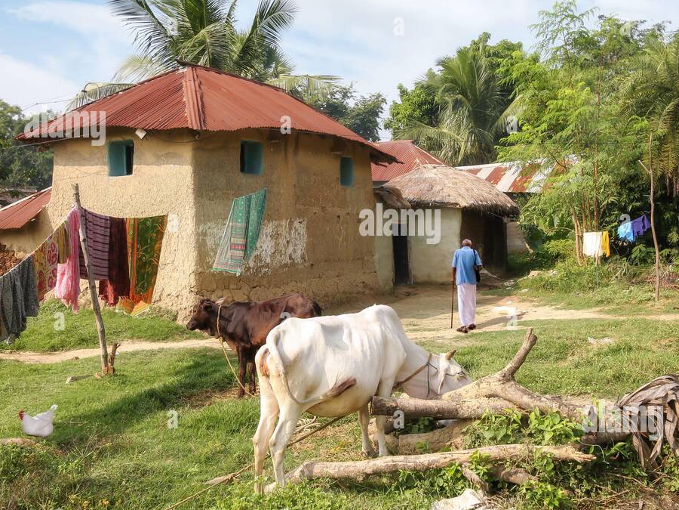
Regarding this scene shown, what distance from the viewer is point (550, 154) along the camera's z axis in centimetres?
1742

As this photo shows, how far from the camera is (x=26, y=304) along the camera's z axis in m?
7.84

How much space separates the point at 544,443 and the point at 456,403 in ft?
2.79

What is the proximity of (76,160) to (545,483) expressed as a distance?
40.6 ft

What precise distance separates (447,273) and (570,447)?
15217mm

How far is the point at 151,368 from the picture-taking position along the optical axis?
371 inches

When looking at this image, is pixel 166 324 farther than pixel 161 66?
No

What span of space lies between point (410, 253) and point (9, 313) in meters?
14.0

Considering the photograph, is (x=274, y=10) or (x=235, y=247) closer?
(x=235, y=247)

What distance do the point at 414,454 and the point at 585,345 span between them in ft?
14.9

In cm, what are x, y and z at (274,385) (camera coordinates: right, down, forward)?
(-50, 104, 508)

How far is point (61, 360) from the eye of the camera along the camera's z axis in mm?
10539

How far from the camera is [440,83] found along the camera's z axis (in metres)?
33.3

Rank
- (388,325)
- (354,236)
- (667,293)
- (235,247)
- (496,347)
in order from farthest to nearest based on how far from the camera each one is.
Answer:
(354,236)
(667,293)
(235,247)
(496,347)
(388,325)

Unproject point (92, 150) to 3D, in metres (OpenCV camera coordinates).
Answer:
(-5.10, -2.16, 13.72)

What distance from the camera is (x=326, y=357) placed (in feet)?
17.2

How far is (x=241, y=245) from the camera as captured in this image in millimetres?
11581

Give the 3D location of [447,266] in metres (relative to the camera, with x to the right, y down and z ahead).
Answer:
(3.38, 0.35, 19.59)

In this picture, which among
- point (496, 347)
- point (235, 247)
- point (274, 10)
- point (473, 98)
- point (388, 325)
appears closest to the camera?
point (388, 325)

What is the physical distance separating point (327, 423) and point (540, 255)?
53.8ft

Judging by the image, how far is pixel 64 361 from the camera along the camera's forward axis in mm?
10354

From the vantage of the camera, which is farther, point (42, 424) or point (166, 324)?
point (166, 324)

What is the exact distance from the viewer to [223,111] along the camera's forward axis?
528 inches
